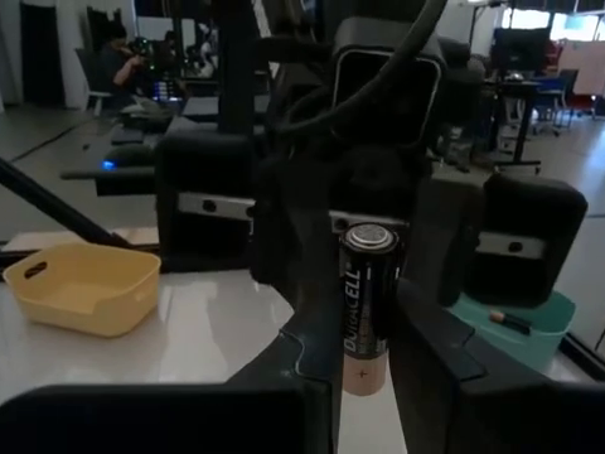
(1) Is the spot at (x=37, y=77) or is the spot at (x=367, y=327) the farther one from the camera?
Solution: the spot at (x=37, y=77)
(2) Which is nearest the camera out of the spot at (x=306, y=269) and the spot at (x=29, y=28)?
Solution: the spot at (x=306, y=269)
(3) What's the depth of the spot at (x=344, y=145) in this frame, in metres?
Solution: 0.196 metres
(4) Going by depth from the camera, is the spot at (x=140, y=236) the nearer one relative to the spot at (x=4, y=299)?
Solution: no
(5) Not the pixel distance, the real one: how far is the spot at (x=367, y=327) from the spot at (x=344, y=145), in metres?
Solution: 0.118 metres
